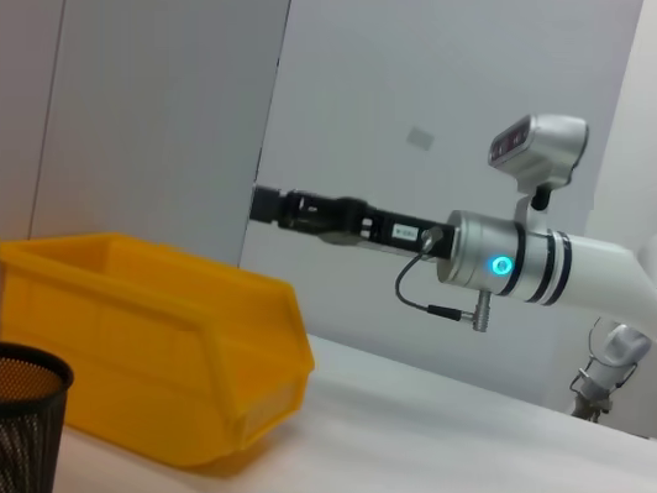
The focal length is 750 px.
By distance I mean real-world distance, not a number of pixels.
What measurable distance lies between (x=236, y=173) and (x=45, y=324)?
393mm

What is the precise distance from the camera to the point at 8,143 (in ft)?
1.75

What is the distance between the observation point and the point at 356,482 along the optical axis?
56.3cm

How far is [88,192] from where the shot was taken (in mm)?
635

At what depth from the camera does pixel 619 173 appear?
233.2 centimetres

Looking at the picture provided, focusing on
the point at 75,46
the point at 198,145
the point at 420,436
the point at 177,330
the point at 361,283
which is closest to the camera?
the point at 177,330

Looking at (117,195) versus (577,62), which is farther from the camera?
(577,62)

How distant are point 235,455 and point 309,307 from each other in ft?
1.26

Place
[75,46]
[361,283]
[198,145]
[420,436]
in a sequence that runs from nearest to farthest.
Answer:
[75,46]
[420,436]
[198,145]
[361,283]

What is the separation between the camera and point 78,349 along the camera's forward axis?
0.53 m

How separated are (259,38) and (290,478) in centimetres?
51.6

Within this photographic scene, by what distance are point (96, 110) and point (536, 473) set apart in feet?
1.57

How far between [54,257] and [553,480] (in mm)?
450

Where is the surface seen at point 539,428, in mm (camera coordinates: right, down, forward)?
(210, 181, 765)

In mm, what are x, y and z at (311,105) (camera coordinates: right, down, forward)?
(-20, -173, 917)

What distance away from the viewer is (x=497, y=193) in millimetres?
864

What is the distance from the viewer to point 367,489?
556 millimetres

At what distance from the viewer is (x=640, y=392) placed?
2.33 m

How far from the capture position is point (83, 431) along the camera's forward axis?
54.6cm

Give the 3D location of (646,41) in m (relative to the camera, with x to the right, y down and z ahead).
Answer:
(0.937, -0.607, 2.258)

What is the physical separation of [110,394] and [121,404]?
1.1 cm

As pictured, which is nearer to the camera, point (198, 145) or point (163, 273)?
point (163, 273)
